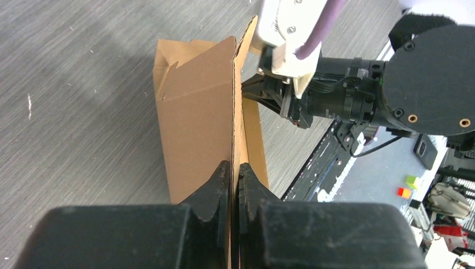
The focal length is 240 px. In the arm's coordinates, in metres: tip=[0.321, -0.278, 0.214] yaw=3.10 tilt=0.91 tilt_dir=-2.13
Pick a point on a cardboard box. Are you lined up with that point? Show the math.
Cardboard box: pixel (208, 120)
Spot straight below the gripper: (153, 135)
Gap right in the image ≈ -0.006 m, ignoring height (the point only appears right of the landing spot because of the viewpoint)
Gap up in the image ≈ 0.027 m
Image right, in the arm's axes = (cos(yaw), sin(yaw)) = (cos(3.10), sin(3.10)) = (-0.999, 0.042)
Image up, in the arm's axes = (-sin(yaw), cos(yaw)) = (-0.042, -0.999)
Move = gap right * image right + gap up * image up = -0.006 * (-0.999, 0.042) + 0.027 * (-0.042, -0.999) = (0.005, -0.027) m
New position = tip + move = (0.321, -0.278) + (0.005, -0.027) = (0.326, -0.305) m
Distance to move = sqrt(0.005^2 + (-0.027)^2) = 0.027 m
Lined up (within 0.02 m)? 0.027 >= 0.02, so no
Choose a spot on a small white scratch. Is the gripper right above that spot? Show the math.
Small white scratch: pixel (28, 93)
Spot straight below the gripper: (153, 135)
Gap right in the image ≈ -0.122 m
Gap up in the image ≈ 0.048 m
Image right, in the arm's axes = (cos(yaw), sin(yaw)) = (cos(3.10), sin(3.10)) = (-0.999, 0.042)
Image up, in the arm's axes = (-sin(yaw), cos(yaw)) = (-0.042, -0.999)
Move = gap right * image right + gap up * image up = -0.122 * (-0.999, 0.042) + 0.048 * (-0.042, -0.999) = (0.120, -0.053) m
New position = tip + move = (0.321, -0.278) + (0.120, -0.053) = (0.441, -0.331) m
Distance to move = sqrt(0.120^2 + (-0.053)^2) = 0.131 m
Lined up (within 0.02 m)? 0.131 >= 0.02, so no
